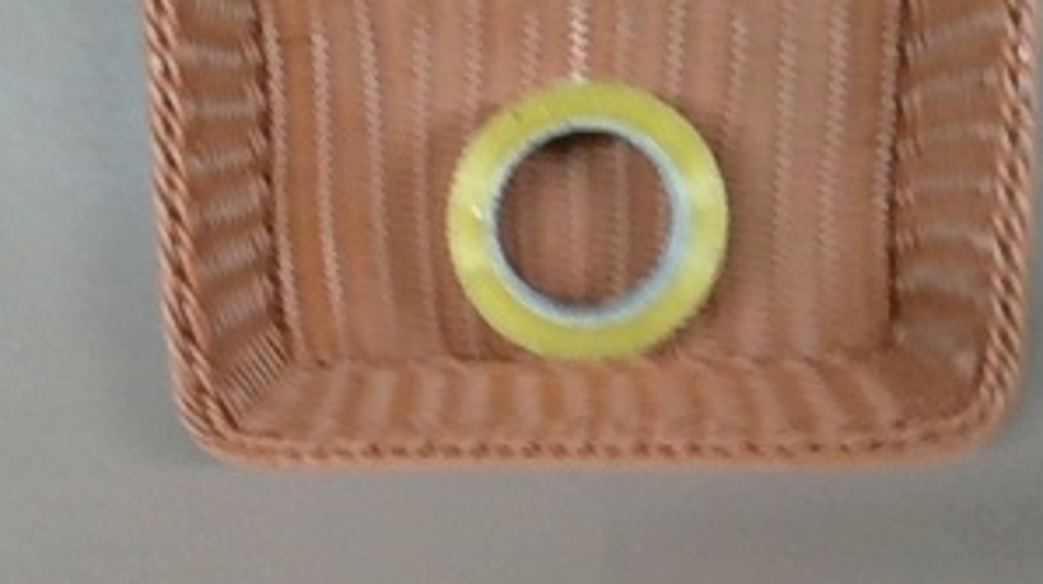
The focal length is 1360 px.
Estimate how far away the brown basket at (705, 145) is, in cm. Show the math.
Real span ≈ 34.2 cm
Endpoints: (155, 145), (1030, 145)
Span in pixels = 1030 - 155 = 875 px
Depth = focal length * real span / span in pixels = 1360 * 34.2 / 875 = 53.2 cm
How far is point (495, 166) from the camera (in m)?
0.56
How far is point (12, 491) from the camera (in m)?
0.64
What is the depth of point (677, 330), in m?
0.60
